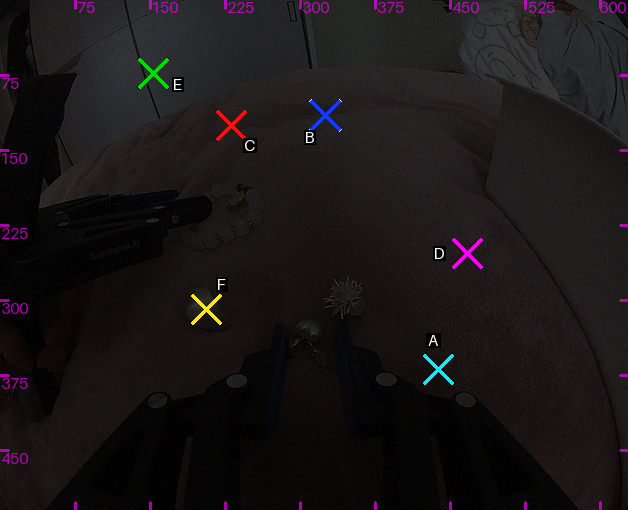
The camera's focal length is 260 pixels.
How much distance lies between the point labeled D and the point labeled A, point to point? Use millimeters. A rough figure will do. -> Around 68 millimeters
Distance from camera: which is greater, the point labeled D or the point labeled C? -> The point labeled C
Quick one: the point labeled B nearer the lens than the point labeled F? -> No
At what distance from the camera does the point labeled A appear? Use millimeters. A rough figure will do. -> Around 90 millimeters
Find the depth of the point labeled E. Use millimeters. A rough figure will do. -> Around 947 millimeters
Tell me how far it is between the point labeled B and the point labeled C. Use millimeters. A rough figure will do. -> Around 104 millimeters
